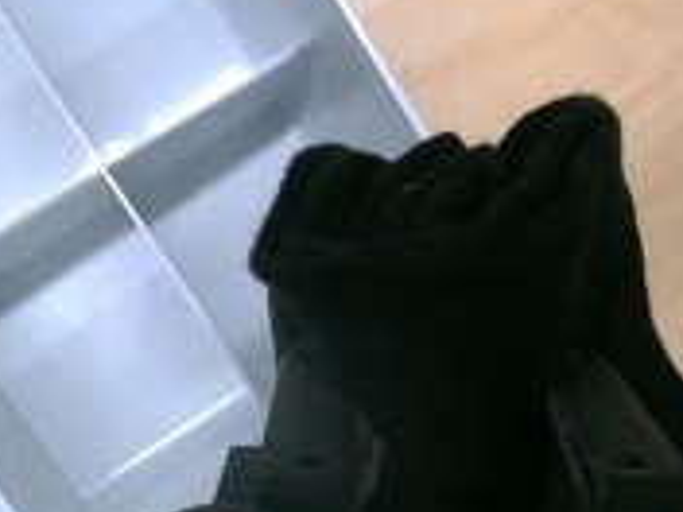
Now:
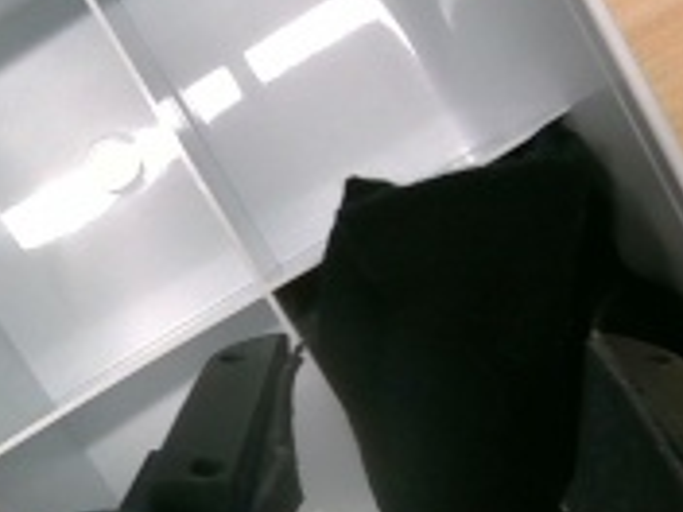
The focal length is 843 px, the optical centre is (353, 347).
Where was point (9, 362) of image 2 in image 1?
out of view
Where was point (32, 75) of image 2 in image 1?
out of view
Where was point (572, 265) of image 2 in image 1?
moved
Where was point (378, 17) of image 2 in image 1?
out of view
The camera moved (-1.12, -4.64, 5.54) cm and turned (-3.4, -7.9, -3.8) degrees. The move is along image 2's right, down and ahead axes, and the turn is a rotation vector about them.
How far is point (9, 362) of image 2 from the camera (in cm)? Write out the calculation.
Same point in image 1: out of view, so can't triangulate
Depth ≈ 18.4 cm
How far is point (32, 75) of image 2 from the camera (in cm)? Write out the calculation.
Same point in image 1: out of view, so can't triangulate
Depth ≈ 18.4 cm
